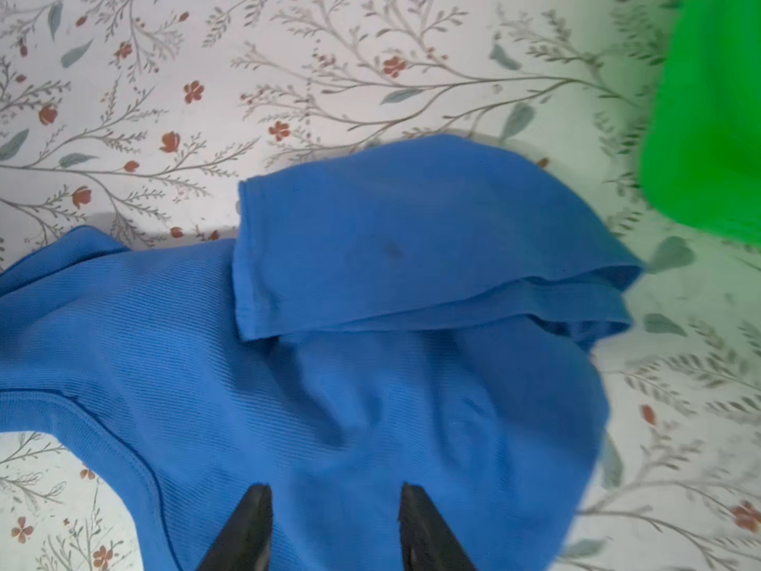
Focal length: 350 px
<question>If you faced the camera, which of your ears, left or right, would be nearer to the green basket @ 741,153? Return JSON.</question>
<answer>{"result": "left"}</answer>
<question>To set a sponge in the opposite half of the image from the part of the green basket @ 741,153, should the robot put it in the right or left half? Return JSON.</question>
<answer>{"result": "left"}</answer>
